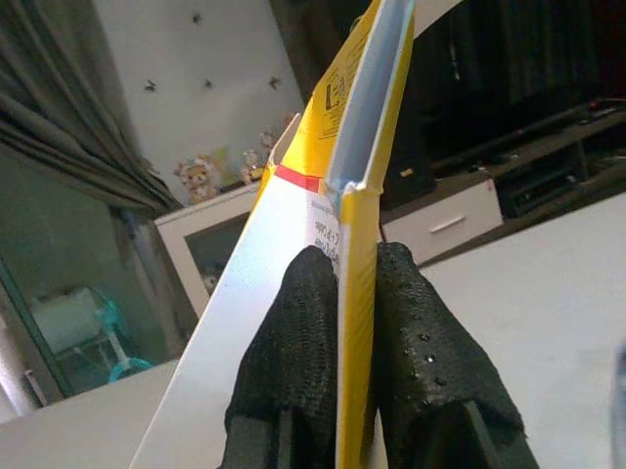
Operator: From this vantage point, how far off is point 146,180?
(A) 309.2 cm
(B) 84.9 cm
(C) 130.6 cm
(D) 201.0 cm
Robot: C
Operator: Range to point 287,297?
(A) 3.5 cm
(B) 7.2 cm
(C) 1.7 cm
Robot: B
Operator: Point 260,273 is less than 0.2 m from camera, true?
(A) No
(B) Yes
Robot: B
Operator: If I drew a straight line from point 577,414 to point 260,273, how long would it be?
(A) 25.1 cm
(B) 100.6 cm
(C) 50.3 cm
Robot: A
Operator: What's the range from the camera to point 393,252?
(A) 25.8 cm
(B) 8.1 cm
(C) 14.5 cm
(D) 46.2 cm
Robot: B
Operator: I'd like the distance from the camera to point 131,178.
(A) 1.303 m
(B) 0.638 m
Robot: A
